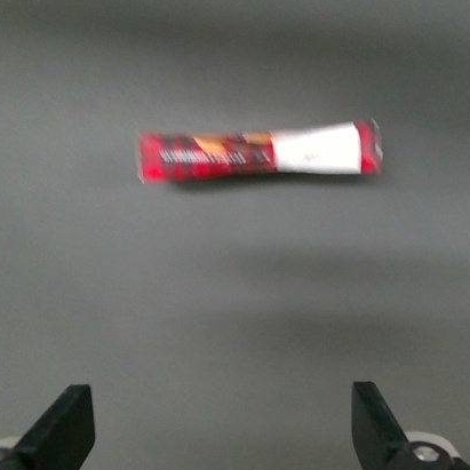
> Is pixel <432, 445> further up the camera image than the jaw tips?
No.
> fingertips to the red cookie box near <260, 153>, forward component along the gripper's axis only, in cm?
Approximately 24.1 centimeters.
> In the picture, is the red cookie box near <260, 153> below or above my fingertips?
Above.
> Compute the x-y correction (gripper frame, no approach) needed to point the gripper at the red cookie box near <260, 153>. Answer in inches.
Right by 0.8 inches and up by 3.7 inches.
